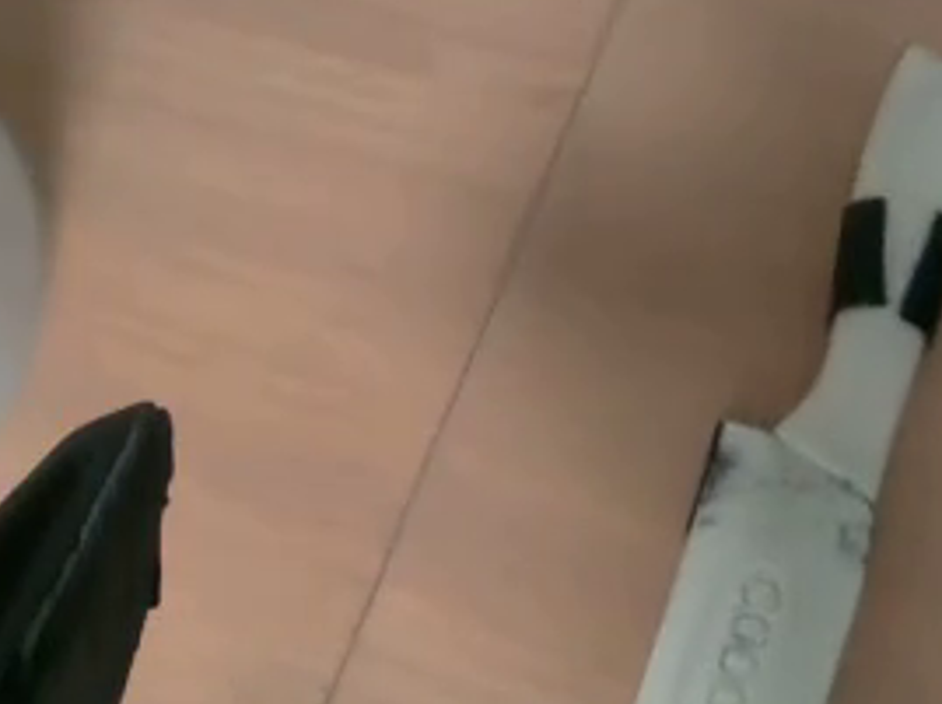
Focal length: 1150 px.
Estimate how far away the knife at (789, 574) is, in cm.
25.7
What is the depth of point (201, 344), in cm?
30.6
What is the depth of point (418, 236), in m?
0.31
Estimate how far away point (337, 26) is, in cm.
33.0
